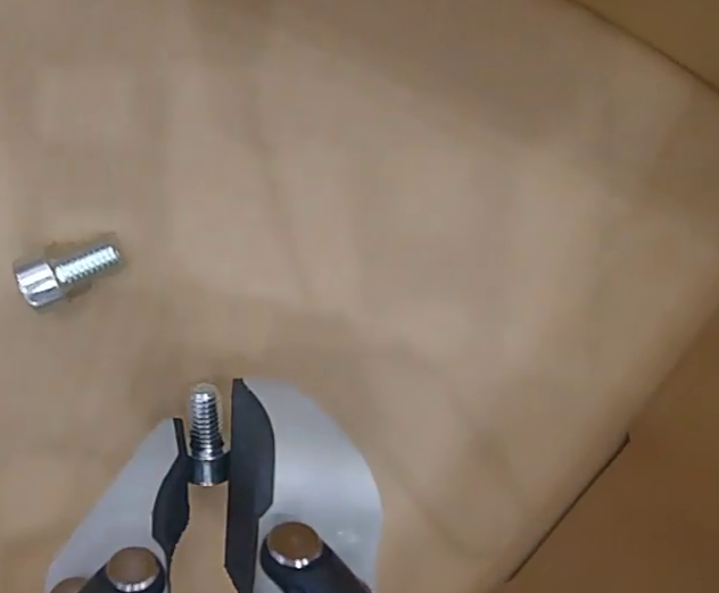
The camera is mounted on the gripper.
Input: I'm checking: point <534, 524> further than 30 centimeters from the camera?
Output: No.
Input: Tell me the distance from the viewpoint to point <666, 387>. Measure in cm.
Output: 16.6 centimeters.
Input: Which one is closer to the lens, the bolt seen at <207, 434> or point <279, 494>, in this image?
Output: Point <279, 494>.
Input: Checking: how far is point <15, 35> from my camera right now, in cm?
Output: 10.5 centimeters.
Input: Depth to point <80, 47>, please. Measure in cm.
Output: 10.9 centimeters.
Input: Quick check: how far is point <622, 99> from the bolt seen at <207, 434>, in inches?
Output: 4.6 inches.
